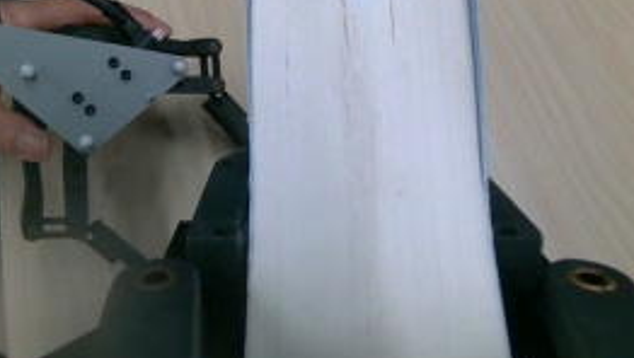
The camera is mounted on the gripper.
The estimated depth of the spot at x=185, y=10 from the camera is 387 mm.
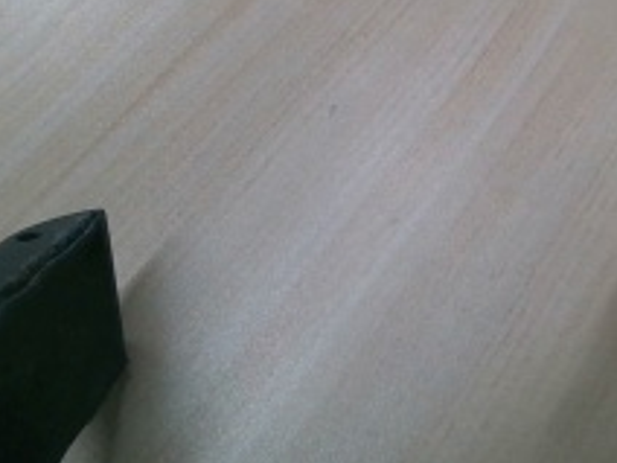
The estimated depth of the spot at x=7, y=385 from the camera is 68 mm.
